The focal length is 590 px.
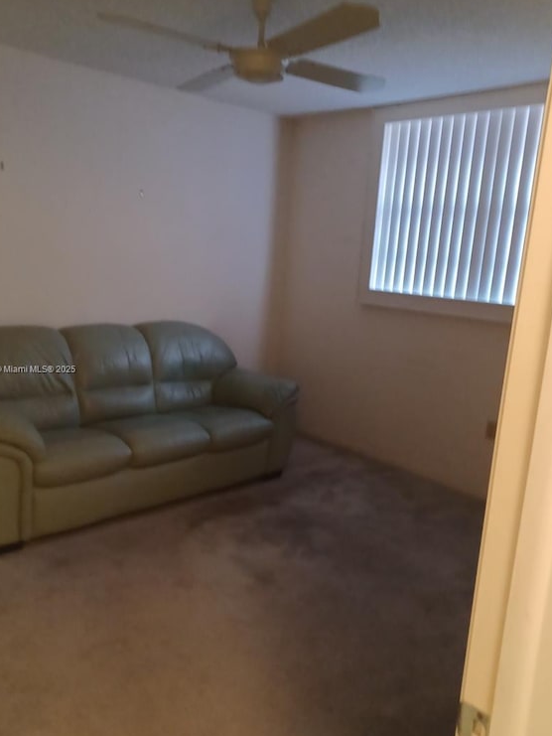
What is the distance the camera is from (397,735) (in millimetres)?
1950

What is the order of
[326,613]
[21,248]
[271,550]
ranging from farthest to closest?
[21,248] → [271,550] → [326,613]

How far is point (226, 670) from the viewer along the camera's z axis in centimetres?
219

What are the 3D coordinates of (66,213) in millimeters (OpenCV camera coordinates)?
(-1351, -996, 3781)

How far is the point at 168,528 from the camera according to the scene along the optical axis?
10.6 feet

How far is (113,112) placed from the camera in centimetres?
387

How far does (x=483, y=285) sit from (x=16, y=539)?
3.11 m

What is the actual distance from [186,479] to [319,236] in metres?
2.37

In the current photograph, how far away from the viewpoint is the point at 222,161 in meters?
4.53

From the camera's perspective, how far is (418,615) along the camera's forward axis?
8.57 feet

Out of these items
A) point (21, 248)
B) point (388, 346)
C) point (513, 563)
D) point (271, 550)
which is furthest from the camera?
point (388, 346)

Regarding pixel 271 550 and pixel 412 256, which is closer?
pixel 271 550

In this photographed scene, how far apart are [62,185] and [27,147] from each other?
289mm

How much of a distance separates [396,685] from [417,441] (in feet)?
7.59

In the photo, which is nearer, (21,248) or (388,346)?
(21,248)

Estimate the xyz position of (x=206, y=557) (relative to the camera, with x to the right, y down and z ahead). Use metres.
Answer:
(-0.35, 0.95, 2.96)

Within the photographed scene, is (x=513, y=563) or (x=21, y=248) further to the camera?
(x=21, y=248)

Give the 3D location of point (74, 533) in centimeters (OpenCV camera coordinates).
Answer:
(-107, 88, 312)

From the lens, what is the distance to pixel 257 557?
301 centimetres

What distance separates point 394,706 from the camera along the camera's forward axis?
6.80 ft

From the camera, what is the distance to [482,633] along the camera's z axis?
2.17 feet

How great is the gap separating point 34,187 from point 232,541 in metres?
2.44

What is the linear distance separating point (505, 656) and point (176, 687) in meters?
1.78
